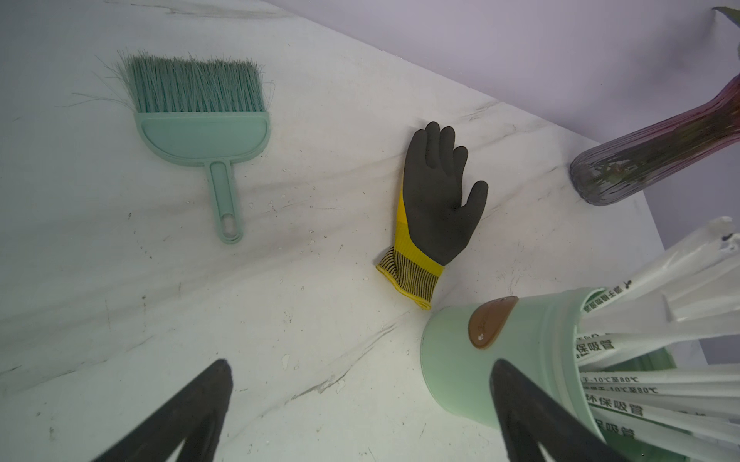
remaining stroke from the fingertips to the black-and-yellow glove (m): 0.222
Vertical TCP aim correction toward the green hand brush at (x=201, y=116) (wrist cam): up
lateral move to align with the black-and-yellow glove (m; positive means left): -0.087
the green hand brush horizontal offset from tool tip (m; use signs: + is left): +0.162
